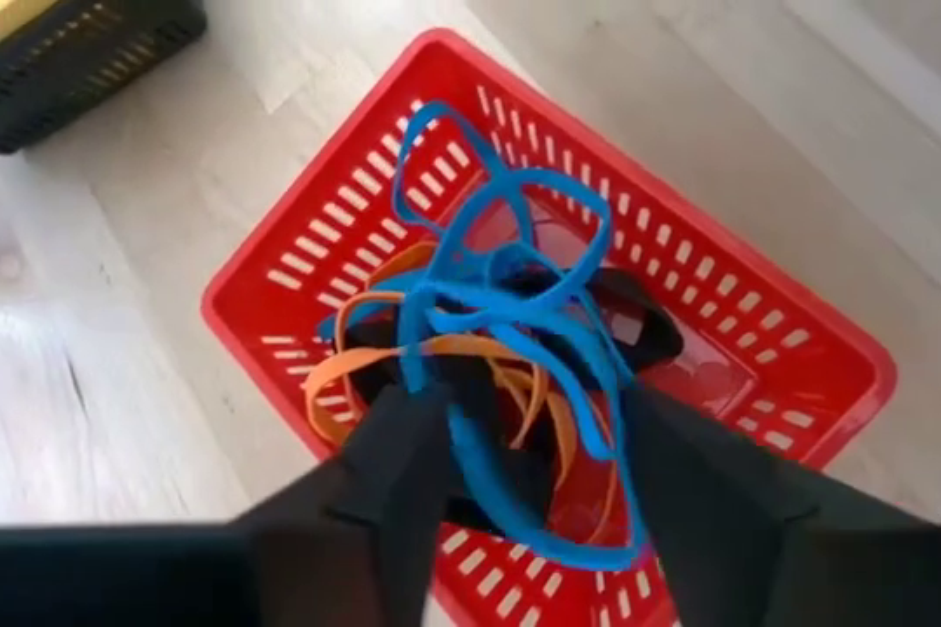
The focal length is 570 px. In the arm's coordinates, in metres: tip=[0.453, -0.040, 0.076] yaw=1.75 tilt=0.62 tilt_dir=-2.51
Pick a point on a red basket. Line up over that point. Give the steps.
Red basket: at (753, 331)
Going straight down, the gripper lands at: (580, 410)
Error right in the image ~ 0.047 m
Error up in the image ~ 0.023 m
Image right, in the arm's axes = (cos(yaw), sin(yaw)) = (cos(1.75), sin(1.75)) = (-0.178, 0.984)
Image up, in the arm's axes = (-sin(yaw), cos(yaw)) = (-0.984, -0.178)
Move = error right * image right + error up * image up = 0.047 * (-0.178, 0.984) + 0.023 * (-0.984, -0.178) = (-0.031, 0.042) m
Goal = tip + move = (0.453, -0.040) + (-0.031, 0.042) = (0.422, 0.002) m
Length of the move = sqrt((-0.031)**2 + 0.042**2) = 0.052 m
Already lined up (within 0.02 m)? 0.052 >= 0.02, so no
